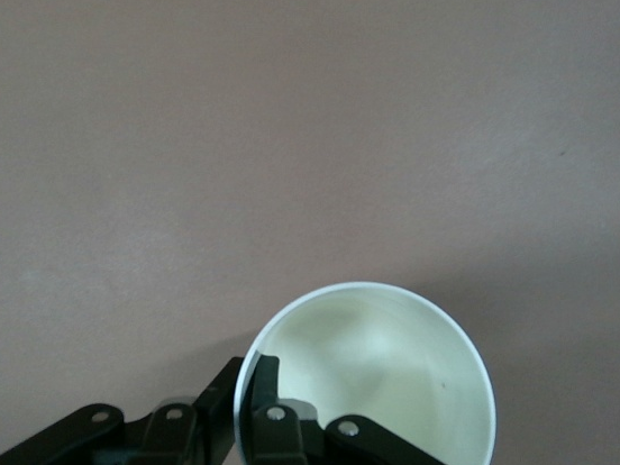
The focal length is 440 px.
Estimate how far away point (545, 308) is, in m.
0.257
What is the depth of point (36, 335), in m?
0.269
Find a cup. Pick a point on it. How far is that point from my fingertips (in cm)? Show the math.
Where the fingertips would meet: pixel (248, 397), depth ≈ 16.4 cm
Cup: pixel (370, 350), depth ≈ 19.6 cm
Ahead = object depth − fingertip depth = 19.6 − 16.4 = 3.2 cm
Right of the fingertips ≈ 5.3 cm
Down from the fingertips ≈ -0.9 cm
Total distance = √(ahead² + right² + down²) = √(3.2² + 5.3² + (-0.9)²) = 6.3 cm
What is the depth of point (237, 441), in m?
0.128
